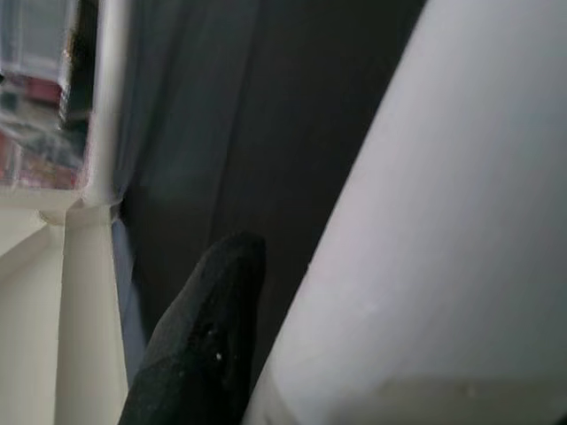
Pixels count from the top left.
How much is the distance from the spot at (437,77) to the spot at (426,348)?
[A] 2.2 cm [B] 1.0 cm [C] 4.7 cm
[C] 4.7 cm
Tell me the distance from the viewpoint to the spot at (373,307).
[A] 6.5 cm [B] 2.6 cm [C] 4.1 cm [D] 10.3 cm
[A] 6.5 cm
At what distance from the camera does the spot at (301,389) appear?
[A] 6.7 cm [B] 3.1 cm
[A] 6.7 cm
